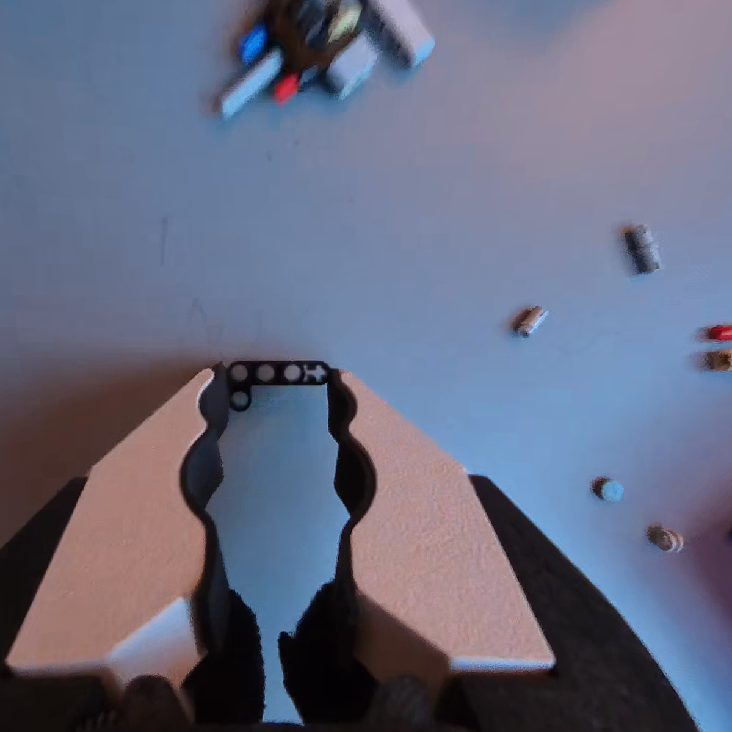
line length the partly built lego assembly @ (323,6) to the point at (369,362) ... 0.107 m
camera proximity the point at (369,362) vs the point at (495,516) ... the point at (495,516)
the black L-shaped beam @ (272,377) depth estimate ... 0.151 m
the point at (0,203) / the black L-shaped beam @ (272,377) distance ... 0.104 m
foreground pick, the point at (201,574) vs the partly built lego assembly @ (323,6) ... the point at (201,574)
